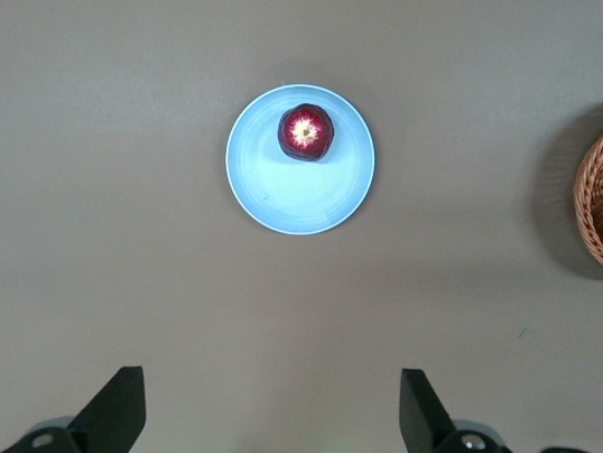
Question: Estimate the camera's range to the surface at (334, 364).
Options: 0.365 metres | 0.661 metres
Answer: 0.661 metres

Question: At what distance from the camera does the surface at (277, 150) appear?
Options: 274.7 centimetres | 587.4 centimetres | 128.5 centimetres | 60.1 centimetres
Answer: 60.1 centimetres

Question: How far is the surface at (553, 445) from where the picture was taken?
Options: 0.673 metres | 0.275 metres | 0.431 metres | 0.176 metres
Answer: 0.673 metres

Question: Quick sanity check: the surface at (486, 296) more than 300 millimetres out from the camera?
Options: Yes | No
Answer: Yes

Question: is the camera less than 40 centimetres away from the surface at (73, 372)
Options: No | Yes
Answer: No

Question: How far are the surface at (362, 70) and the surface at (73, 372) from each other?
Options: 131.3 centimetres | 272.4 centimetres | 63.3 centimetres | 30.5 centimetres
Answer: 63.3 centimetres

